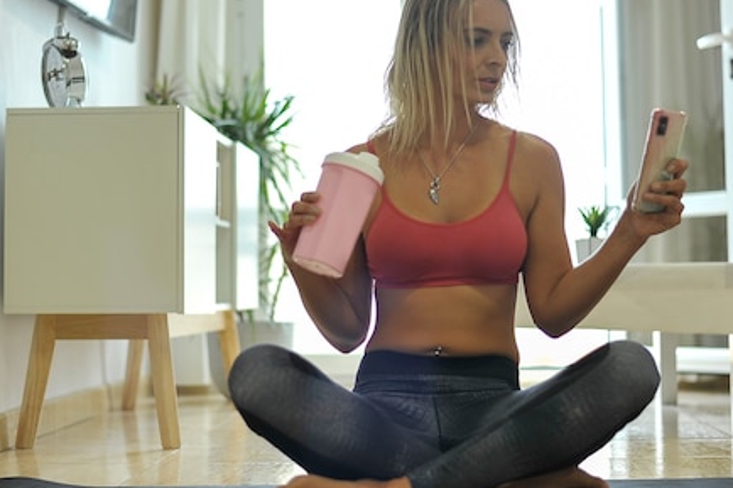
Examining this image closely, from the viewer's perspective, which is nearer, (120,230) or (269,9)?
(120,230)

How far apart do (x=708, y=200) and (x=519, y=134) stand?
8.33ft

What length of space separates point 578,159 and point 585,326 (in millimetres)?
1913

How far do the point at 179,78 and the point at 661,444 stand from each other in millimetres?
2527

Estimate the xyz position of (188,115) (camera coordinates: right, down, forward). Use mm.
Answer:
(-430, -310, 3240)

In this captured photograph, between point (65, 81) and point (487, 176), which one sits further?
point (65, 81)

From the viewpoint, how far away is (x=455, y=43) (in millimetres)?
2142

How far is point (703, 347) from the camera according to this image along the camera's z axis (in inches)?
182

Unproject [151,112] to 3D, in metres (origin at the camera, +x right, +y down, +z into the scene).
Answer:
(-0.51, -0.31, 3.19)

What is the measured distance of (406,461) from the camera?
2.01 metres

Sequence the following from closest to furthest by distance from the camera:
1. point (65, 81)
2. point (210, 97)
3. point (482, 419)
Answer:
point (482, 419), point (65, 81), point (210, 97)

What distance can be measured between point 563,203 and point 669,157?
410 millimetres

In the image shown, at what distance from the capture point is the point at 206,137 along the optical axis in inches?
139

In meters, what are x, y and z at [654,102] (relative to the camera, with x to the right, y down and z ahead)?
(1.07, -0.53, 5.00)

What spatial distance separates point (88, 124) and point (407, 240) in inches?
52.5

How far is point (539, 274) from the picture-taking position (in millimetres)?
2152

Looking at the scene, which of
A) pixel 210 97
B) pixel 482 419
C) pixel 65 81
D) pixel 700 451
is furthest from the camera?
pixel 210 97

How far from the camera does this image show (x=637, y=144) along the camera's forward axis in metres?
5.04

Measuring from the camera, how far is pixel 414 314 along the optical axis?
82.4 inches

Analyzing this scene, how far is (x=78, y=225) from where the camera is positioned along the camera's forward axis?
3185 millimetres

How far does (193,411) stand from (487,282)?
7.43 ft

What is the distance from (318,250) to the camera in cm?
178
